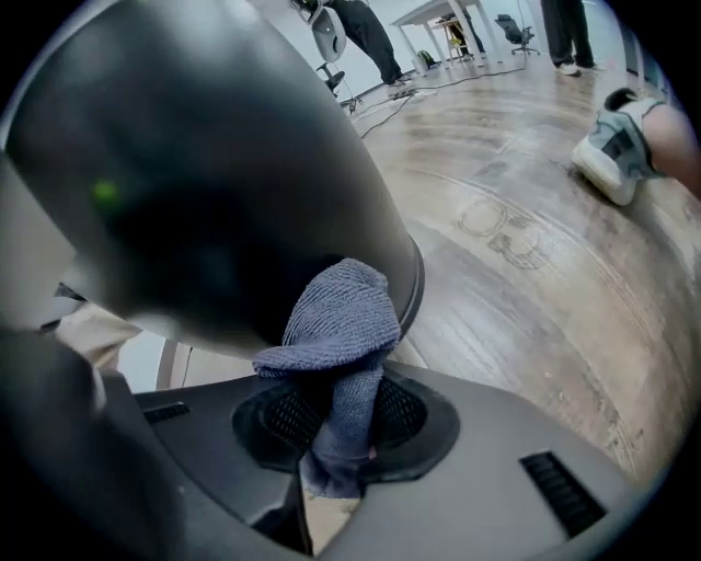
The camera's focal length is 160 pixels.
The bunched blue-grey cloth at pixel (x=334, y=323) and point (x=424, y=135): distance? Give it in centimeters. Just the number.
47.6
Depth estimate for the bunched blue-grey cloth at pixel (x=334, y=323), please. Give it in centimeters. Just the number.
7.6
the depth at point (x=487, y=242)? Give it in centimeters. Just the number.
13.8
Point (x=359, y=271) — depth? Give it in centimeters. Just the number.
8.7
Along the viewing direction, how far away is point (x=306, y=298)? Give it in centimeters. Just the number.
8.4
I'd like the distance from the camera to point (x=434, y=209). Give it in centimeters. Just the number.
19.4
